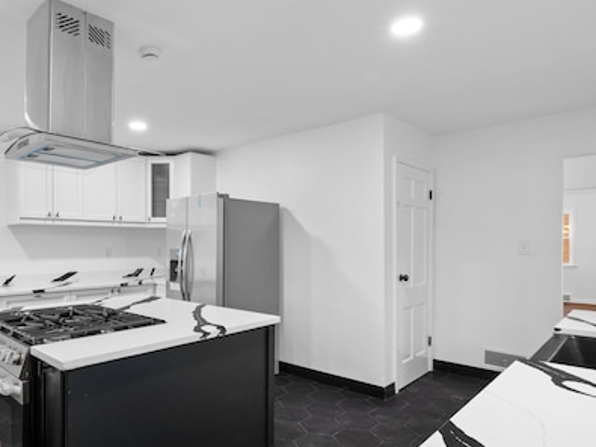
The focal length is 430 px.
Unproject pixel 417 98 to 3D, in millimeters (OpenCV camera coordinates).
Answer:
(855, -914, 3321)

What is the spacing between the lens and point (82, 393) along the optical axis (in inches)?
55.7

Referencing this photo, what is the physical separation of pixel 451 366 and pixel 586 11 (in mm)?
3118

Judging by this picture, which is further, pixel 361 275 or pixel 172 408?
pixel 361 275

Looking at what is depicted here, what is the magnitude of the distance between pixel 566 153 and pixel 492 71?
1.37 meters

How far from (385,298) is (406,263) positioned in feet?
1.53

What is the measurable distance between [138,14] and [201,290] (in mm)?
2346

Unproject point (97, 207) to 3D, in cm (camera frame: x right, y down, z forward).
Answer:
(-212, -17, 429)

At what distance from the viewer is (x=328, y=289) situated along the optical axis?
153 inches

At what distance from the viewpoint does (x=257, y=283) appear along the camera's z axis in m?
3.93

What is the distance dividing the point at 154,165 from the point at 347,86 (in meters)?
2.68

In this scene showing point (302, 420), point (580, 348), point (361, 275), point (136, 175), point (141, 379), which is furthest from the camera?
point (136, 175)

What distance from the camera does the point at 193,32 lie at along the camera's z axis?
86.4 inches

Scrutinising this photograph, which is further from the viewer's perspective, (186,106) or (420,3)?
(186,106)

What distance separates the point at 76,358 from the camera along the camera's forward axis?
1335 mm

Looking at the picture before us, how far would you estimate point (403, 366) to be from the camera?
3818 millimetres

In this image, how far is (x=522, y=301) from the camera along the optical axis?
390cm

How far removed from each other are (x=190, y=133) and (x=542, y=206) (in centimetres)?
316

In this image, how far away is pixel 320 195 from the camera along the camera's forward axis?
3984 millimetres

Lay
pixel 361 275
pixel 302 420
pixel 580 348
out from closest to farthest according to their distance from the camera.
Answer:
1. pixel 580 348
2. pixel 302 420
3. pixel 361 275

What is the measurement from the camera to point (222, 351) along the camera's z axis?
1925 millimetres

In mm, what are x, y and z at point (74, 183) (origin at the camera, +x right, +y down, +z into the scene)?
(-2258, -403, 4095)

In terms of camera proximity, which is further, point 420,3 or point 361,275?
point 361,275
